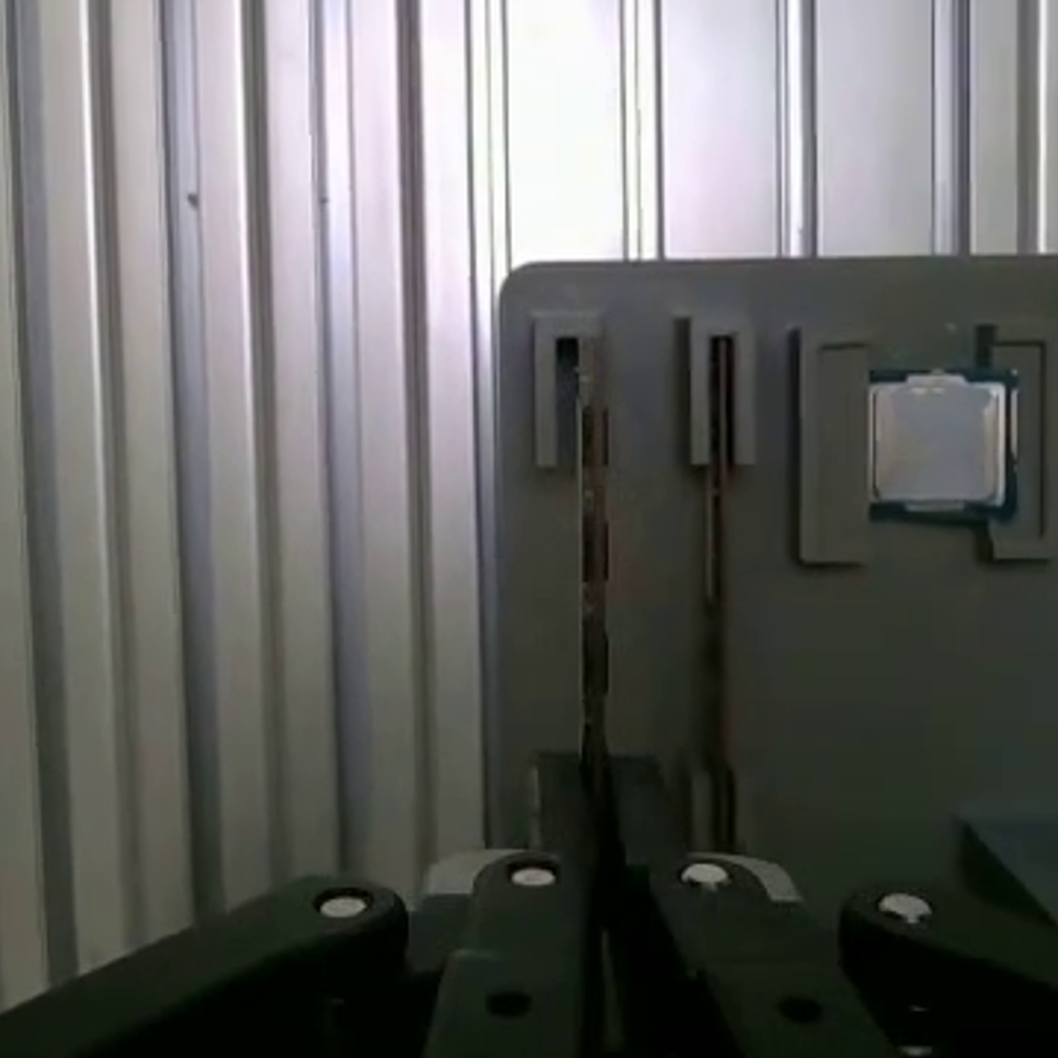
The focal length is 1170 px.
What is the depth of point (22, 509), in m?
0.30
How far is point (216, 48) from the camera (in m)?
0.29
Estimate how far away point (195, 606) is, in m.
0.30
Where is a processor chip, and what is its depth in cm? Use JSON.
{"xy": [941, 424], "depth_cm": 28.0}
